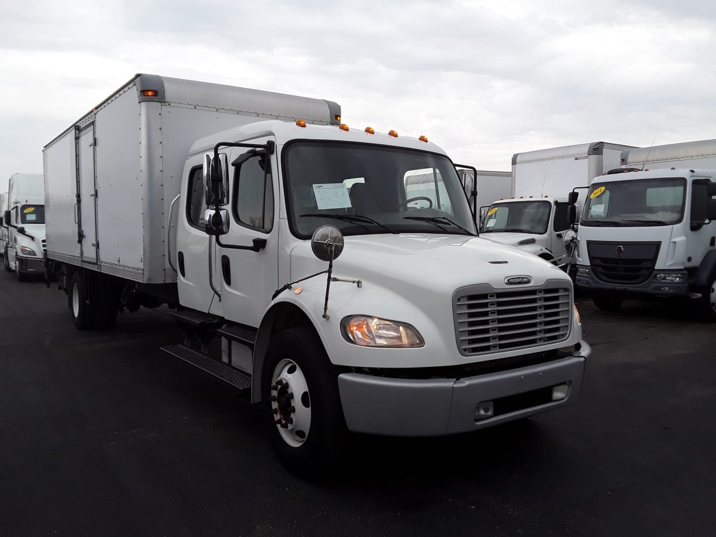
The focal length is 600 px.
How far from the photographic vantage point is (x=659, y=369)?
6.97m

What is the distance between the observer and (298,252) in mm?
4238

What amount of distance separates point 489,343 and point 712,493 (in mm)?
1775

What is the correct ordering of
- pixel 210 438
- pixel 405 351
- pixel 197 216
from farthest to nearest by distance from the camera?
pixel 197 216, pixel 210 438, pixel 405 351

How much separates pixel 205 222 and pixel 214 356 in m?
1.24

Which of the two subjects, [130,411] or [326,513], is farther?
[130,411]

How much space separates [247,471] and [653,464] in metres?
2.87

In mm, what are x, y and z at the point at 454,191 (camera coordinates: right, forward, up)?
(846, 5219, 669)

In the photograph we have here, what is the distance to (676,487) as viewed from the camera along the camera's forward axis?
3.89 m

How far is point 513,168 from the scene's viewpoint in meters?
15.7

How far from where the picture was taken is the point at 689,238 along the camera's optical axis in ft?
32.1

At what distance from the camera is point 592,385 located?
248 inches

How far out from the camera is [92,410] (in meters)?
5.57

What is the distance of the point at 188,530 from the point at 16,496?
1292 millimetres

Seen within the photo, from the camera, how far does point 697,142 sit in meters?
12.5

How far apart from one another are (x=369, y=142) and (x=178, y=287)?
259 cm

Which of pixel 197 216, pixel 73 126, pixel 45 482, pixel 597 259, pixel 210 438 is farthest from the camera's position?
pixel 597 259

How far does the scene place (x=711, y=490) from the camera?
152 inches

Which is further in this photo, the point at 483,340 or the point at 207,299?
the point at 207,299

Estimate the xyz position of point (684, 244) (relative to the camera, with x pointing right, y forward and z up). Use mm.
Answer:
(5306, 9711, 383)

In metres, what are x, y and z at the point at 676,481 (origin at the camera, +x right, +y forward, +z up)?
(2.12, 3.98, -1.42)

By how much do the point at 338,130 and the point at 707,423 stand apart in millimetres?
3999

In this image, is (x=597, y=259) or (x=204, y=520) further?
(x=597, y=259)
